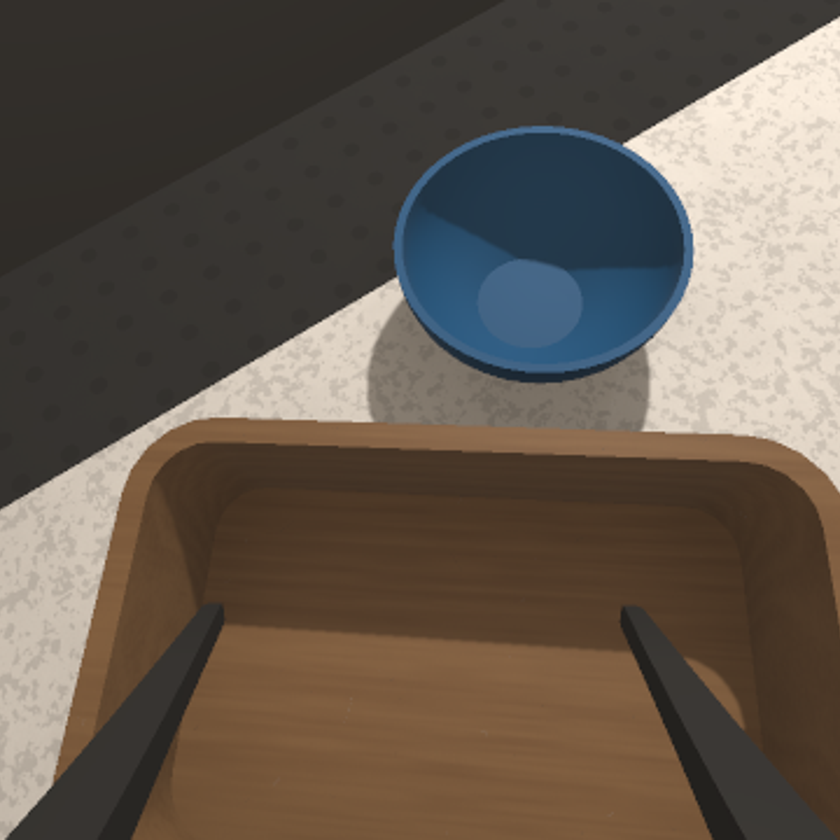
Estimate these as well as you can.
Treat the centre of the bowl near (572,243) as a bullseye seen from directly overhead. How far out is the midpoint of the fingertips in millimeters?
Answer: 130 mm
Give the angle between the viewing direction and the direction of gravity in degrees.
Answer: 21°
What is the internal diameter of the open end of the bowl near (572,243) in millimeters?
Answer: 94 mm
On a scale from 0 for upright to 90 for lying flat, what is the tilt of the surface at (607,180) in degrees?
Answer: 20°
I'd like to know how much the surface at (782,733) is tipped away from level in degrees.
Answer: 90°
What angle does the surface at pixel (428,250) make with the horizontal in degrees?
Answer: 58°
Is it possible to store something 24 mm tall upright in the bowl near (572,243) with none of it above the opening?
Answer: yes
